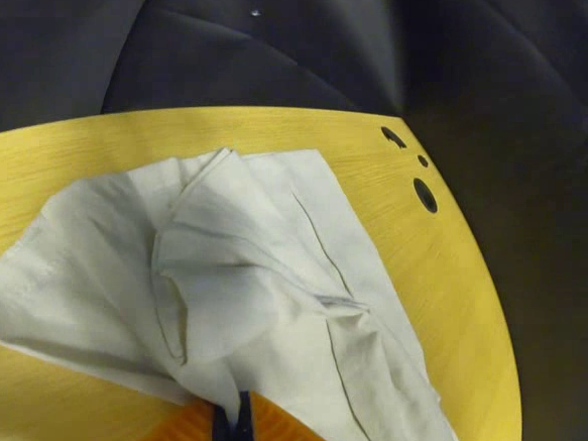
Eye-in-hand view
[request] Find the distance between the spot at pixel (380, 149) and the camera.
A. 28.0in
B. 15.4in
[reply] B
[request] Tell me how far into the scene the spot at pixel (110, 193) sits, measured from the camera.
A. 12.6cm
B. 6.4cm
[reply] A
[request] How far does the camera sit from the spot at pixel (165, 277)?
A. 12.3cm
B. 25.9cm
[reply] A
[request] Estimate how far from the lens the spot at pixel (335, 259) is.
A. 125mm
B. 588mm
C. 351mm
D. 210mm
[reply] D
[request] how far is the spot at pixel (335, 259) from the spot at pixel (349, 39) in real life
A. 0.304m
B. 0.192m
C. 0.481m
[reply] C
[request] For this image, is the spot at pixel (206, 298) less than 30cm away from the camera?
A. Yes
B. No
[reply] A
